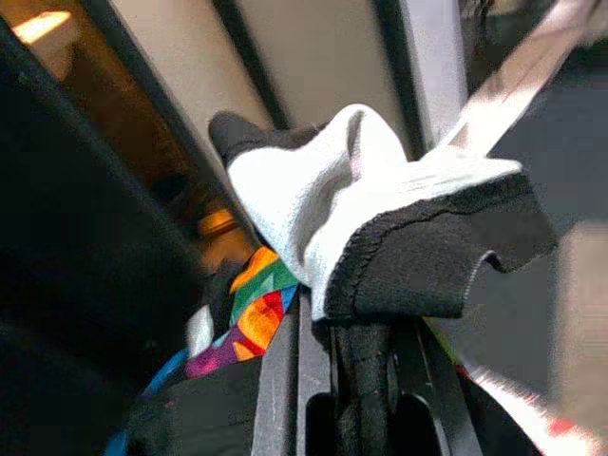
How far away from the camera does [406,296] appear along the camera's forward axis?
67mm

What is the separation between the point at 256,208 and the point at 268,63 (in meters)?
0.807

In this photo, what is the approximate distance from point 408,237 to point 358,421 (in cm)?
3.6

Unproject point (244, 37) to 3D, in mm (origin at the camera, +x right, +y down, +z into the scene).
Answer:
(-123, -394, 795)

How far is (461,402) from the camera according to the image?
0.214 feet

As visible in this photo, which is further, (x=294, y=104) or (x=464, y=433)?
(x=294, y=104)

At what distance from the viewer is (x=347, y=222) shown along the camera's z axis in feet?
0.243

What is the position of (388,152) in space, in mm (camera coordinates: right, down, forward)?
(24, -21, 109)

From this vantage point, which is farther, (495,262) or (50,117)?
(50,117)

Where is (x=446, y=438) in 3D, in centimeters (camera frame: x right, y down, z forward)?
(2.4, 3.5, 6.3)

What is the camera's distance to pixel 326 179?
0.294 feet

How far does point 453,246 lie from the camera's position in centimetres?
6.9

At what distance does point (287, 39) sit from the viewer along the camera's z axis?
0.810 metres

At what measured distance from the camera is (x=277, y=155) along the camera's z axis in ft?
0.347

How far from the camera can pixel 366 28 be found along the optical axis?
0.831m

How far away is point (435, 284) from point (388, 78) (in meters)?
0.920

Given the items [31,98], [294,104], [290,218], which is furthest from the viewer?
[294,104]

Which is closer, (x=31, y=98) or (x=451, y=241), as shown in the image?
(x=451, y=241)

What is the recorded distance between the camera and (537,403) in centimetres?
65.5

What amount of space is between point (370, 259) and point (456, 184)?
0.024m

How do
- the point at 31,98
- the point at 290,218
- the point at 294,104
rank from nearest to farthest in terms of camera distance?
the point at 290,218 < the point at 31,98 < the point at 294,104

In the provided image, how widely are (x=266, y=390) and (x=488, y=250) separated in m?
0.048
